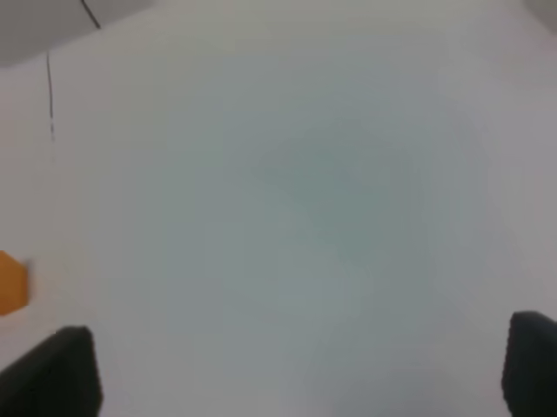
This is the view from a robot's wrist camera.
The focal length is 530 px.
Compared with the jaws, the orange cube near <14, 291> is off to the left.
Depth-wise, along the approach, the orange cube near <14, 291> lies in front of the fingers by 22.2cm.
